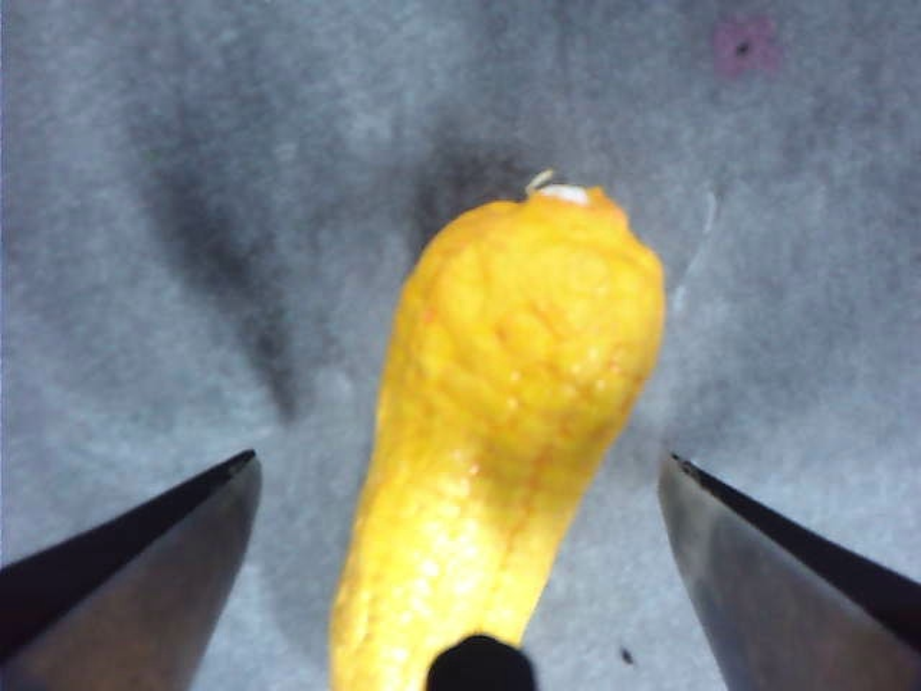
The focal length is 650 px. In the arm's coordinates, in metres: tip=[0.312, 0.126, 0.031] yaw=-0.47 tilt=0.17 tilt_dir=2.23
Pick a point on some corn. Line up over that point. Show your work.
Corn: pixel (504, 434)
Spot straight below the gripper: (477, 499)
Offset right in the picture ≈ 0.007 m
Offset up in the picture ≈ 0.022 m
Picture right, in the arm's axes = (cos(yaw), sin(yaw)) = (cos(-0.47), sin(-0.47)) = (0.892, -0.453)
Picture up, in the arm's axes = (-sin(yaw), cos(yaw)) = (0.453, 0.892)
Move = offset right × picture right + offset up × picture up = 0.007 × (0.892, -0.453) + 0.022 × (0.453, 0.892) = (0.016, 0.016) m
New position = tip + move = (0.312, 0.126) + (0.016, 0.016) = (0.328, 0.142) m
Length of the move = √(0.016² + 0.016²) = 0.023 m
Lined up to begin with (within 0.02 m)? 0.023 ≥ 0.02, so no
